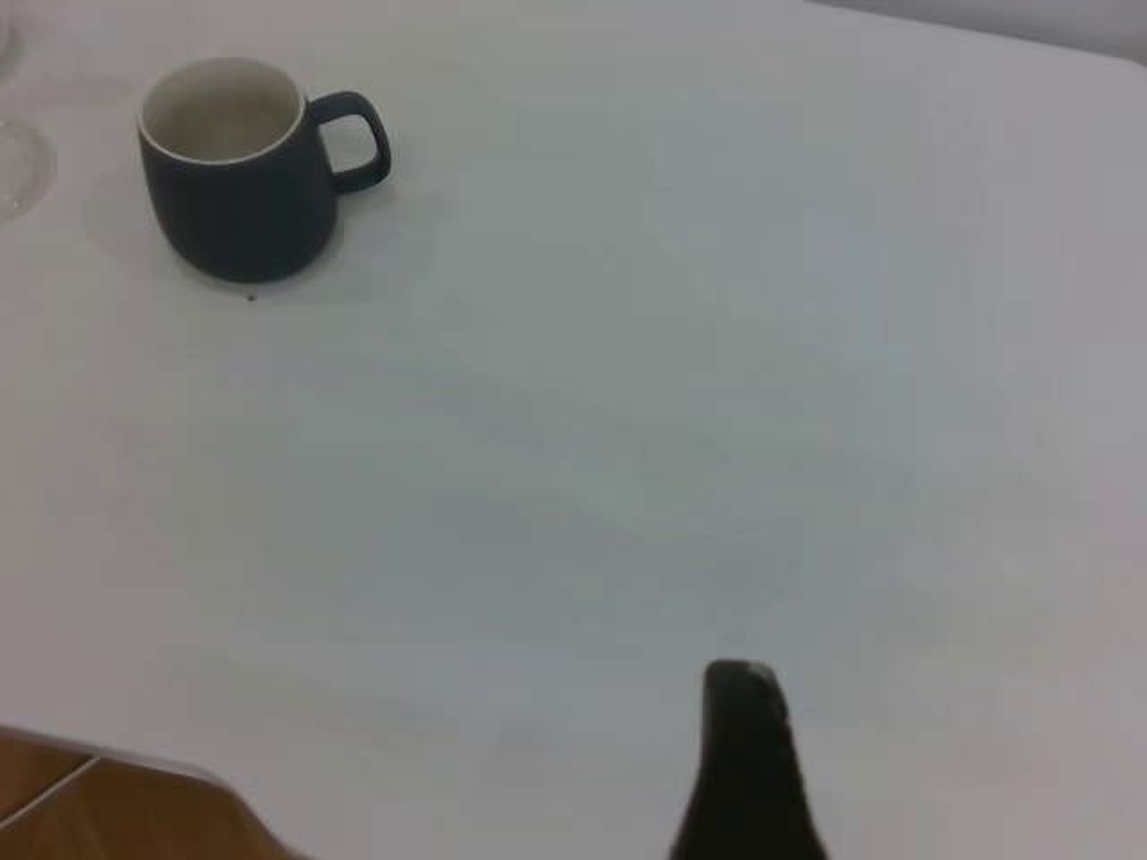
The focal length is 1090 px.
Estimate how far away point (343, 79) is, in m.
0.677
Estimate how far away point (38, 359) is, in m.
0.561
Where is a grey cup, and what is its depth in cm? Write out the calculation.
Position in the image: (233, 199)
Edges: (219, 279), (286, 74)
Size in pixels = √((286 - 219)² + (279 - 74)²) = 216 px
True size ≈ 11.2 cm
Distance = focal length · true size / size in pixels = 1090 · 11.2 / 216 = 56.5 cm
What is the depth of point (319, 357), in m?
0.568
